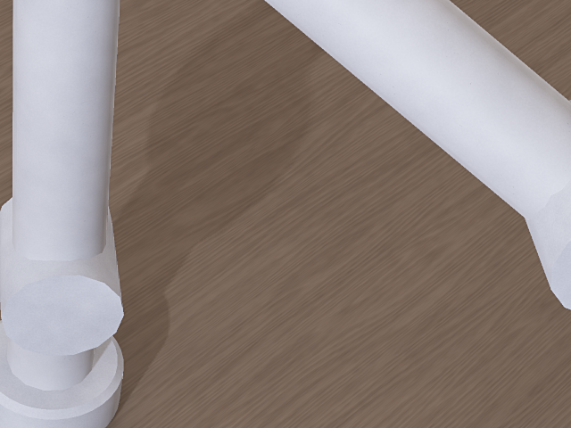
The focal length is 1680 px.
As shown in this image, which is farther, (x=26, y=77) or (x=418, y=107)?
(x=26, y=77)

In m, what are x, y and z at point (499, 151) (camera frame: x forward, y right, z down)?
(0.713, 0.090, -0.027)

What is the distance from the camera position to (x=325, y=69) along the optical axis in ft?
4.212

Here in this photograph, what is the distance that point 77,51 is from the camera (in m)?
0.802

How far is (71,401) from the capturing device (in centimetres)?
97.2

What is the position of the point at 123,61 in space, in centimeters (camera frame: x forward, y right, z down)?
(125.4, -12.1, -11.4)

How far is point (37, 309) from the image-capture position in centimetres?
90.9

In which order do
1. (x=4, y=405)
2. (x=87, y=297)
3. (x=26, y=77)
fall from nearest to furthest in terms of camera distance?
(x=26, y=77) < (x=87, y=297) < (x=4, y=405)

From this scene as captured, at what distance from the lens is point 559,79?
4.332ft

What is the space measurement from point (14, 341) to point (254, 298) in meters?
0.219

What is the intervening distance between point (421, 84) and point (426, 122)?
0.019m

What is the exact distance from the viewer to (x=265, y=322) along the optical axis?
1.087 metres

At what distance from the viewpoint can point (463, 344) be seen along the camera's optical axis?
1100 millimetres

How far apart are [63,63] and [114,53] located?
3.2cm

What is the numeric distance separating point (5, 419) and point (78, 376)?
4.8 centimetres

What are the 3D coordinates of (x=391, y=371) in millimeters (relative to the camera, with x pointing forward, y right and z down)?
(1074, 67, 100)

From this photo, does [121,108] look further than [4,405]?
Yes

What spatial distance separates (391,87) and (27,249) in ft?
0.884

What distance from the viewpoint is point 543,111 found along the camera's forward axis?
2.338ft

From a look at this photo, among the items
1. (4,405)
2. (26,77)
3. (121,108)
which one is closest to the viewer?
(26,77)

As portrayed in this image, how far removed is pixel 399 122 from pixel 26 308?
16.88 inches

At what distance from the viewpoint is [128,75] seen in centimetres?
124.4
